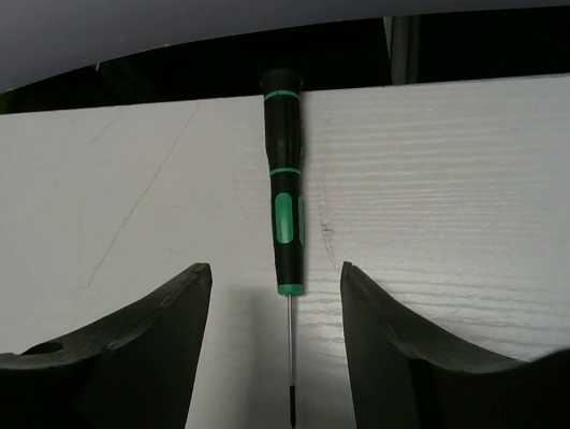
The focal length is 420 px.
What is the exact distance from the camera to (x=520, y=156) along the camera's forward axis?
157 millimetres

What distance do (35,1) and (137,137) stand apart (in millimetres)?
101

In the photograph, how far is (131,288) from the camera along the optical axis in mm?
193

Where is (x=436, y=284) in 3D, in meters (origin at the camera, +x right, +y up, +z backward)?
(0.055, -0.026, -0.152)

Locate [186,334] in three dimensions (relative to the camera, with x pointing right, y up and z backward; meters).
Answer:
(-0.028, -0.034, -0.118)

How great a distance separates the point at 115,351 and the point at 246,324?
9.9 cm

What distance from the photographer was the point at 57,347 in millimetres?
76

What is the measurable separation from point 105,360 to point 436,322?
11.6cm

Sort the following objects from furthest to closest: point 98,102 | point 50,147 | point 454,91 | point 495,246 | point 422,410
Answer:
1. point 98,102
2. point 50,147
3. point 454,91
4. point 495,246
5. point 422,410

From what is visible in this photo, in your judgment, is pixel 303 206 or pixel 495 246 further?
pixel 303 206

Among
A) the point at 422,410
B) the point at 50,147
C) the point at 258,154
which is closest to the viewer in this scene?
the point at 422,410

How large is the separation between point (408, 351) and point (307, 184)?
11.4 cm

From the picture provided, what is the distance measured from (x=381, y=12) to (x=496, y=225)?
119mm

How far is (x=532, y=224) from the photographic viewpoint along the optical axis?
14.8cm

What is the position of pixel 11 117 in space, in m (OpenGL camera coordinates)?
(-0.169, 0.059, -0.261)

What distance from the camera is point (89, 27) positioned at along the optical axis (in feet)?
0.814

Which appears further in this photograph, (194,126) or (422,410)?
(194,126)

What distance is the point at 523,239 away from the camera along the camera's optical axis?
14.7 centimetres

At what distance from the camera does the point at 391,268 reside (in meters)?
0.159

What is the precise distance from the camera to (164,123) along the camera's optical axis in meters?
0.218

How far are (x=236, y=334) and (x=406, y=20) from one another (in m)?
0.170

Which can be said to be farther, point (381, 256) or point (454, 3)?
point (454, 3)

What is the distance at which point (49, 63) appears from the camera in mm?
280
